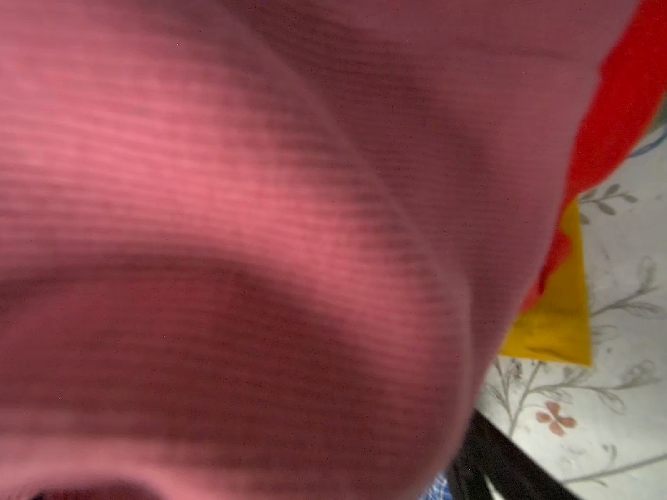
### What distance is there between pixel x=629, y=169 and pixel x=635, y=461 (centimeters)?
10.6 cm

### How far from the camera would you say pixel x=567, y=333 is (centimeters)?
12.7 cm

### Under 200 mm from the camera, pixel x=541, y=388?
yes

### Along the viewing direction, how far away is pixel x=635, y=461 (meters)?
0.118 m

